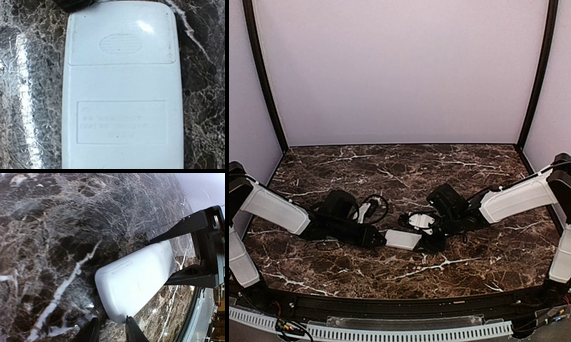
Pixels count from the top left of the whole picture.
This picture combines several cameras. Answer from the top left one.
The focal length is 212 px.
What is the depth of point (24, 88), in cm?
10.8
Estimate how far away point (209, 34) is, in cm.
11.5
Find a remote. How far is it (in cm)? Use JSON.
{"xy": [121, 129], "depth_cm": 8.5}
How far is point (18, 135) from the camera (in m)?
0.103
